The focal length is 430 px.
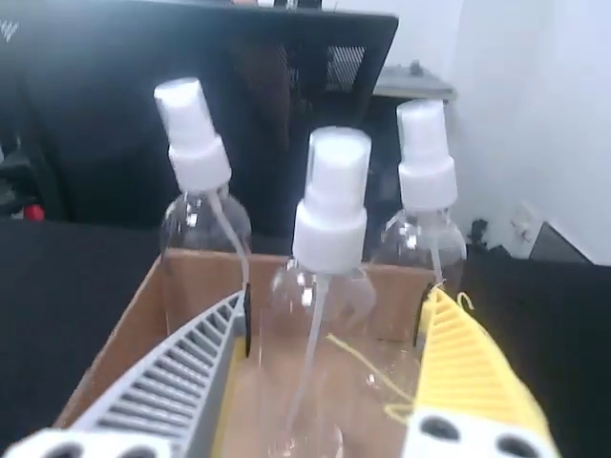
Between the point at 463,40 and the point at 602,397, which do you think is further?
the point at 463,40

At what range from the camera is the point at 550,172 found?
3.900 feet

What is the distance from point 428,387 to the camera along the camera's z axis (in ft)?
0.287

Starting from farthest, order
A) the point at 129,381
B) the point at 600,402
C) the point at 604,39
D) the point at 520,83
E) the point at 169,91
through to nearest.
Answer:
the point at 520,83 → the point at 604,39 → the point at 600,402 → the point at 169,91 → the point at 129,381

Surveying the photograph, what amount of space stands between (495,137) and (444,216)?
4.536ft

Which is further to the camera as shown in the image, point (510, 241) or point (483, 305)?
point (510, 241)

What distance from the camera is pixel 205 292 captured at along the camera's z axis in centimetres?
21.0

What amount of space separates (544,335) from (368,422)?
150 millimetres

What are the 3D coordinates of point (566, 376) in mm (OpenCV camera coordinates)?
(161, 91, 257)

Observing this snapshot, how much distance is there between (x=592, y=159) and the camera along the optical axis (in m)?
1.033

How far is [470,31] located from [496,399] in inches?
59.49

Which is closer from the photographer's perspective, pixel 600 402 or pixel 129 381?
pixel 129 381

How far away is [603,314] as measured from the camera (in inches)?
12.39

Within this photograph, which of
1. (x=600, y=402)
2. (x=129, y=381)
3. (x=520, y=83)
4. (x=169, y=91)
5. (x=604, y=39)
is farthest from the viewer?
(x=520, y=83)

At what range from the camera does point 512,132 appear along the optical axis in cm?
136.8

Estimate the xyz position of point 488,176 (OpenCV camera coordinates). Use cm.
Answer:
(65.1, -15.4, 146.2)

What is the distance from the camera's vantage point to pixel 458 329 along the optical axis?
0.339ft

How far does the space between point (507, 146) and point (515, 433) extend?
4.913 feet

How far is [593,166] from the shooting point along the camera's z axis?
1030mm

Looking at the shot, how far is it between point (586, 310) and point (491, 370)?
288 millimetres

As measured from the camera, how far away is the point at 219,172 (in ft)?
0.587

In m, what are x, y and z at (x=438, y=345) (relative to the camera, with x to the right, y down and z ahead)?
(0.033, 0.028, 0.099)

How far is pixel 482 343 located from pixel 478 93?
1.474 m
